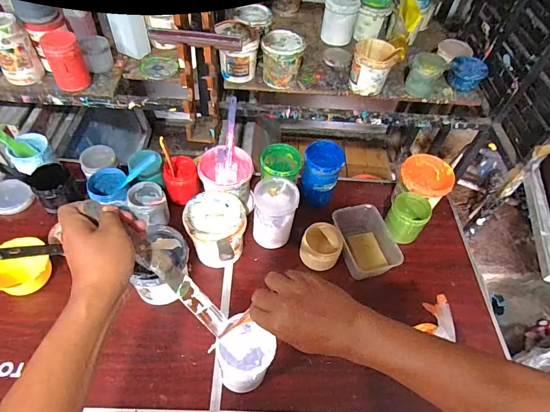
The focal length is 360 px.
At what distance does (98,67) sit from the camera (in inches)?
41.86

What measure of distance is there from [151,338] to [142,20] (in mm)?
904

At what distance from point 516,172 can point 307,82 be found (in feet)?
2.127

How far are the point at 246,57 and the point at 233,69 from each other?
0.173ft

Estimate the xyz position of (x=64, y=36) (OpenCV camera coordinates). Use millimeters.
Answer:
(-536, -434, 927)

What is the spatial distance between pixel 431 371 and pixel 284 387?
1.428 ft

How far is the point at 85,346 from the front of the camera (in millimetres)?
307

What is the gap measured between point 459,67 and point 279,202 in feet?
2.595

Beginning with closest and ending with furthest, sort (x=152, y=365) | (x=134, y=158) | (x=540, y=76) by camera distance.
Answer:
(x=152, y=365)
(x=134, y=158)
(x=540, y=76)

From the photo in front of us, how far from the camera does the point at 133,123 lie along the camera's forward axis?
168.4cm

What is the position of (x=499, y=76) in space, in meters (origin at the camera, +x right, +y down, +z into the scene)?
(0.706, -0.406, 1.139)

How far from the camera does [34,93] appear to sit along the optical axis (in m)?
1.015

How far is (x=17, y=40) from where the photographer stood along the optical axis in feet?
3.084

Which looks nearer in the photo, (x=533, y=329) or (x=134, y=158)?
(x=134, y=158)

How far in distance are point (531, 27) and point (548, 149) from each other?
1.236 ft

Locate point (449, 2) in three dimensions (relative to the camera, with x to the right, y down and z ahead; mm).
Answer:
(680, -793, 1412)

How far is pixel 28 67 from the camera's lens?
98.6 centimetres

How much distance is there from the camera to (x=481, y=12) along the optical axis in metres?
1.209

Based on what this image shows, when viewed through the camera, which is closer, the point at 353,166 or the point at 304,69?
the point at 304,69

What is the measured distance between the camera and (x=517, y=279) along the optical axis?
1506mm

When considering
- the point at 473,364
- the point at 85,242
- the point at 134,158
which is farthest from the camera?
the point at 134,158

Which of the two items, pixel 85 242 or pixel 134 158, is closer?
pixel 85 242

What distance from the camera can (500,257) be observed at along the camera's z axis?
59.70 inches
